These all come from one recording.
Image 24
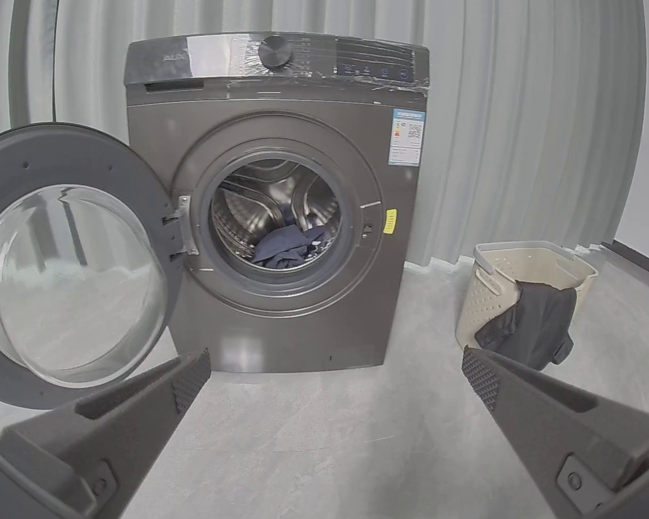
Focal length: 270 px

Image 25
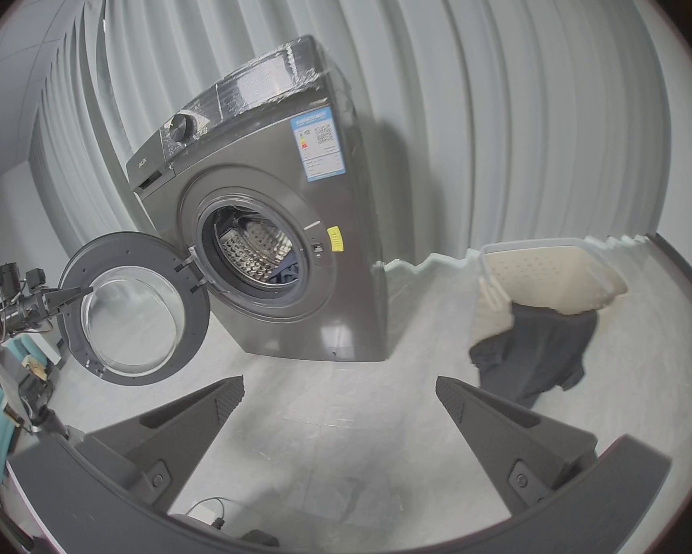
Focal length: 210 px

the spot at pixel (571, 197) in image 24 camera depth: 49.6 in
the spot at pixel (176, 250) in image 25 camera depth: 18.2 in
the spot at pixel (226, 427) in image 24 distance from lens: 24.0 in
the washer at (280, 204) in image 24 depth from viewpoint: 31.8 in
